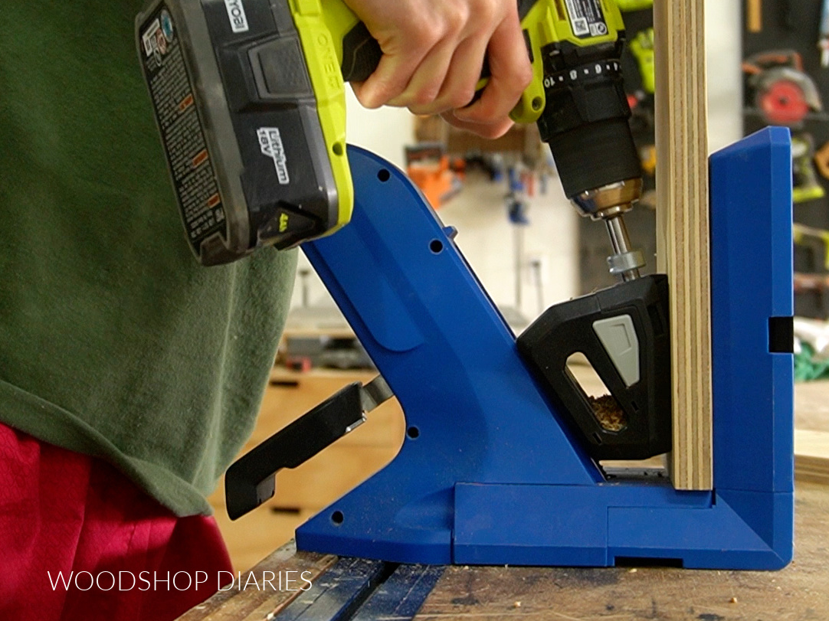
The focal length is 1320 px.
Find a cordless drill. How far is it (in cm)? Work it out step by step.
Position in the image: (296, 155)
Edges: (149, 4), (663, 279)
Size in the image = √((663 - 149)² + (279 - 4)²) = 583 px
True size ≈ 26.5 cm
Depth = focal length · true size / size in the image = 1320 · 26.5 / 583 = 60.0 cm
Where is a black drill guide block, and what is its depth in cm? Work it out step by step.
Position in the image: (587, 341)
Edges: (588, 295), (634, 457)
Size in the image = √((634 - 588)² + (457 - 295)²) = 168 px
True size ≈ 7.9 cm
Depth = focal length · true size / size in the image = 1320 · 7.9 / 168 = 62.1 cm
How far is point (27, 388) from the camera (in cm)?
66.2
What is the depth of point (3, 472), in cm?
64.3
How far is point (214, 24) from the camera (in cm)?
57.5
